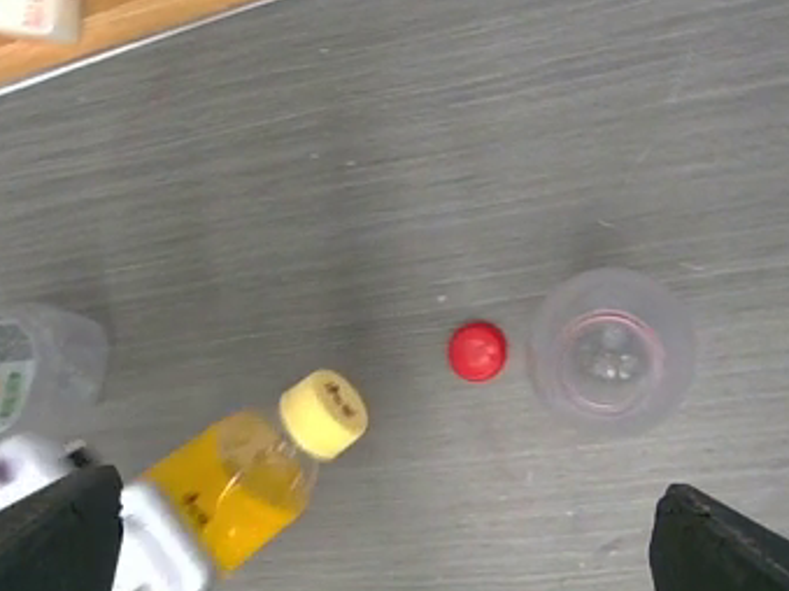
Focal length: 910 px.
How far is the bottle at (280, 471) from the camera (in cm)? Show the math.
Real size ≈ 4.7 cm
Edges: (235, 415), (306, 504)
Apparent size = √((306 − 235)² + (504 − 415)²) = 114 px
Depth = focal length × real size ÷ apparent size = 910 × 4.7 ÷ 114 = 37.5 cm
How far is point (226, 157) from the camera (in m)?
0.53
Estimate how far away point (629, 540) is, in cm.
48.8
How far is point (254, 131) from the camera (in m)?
0.52
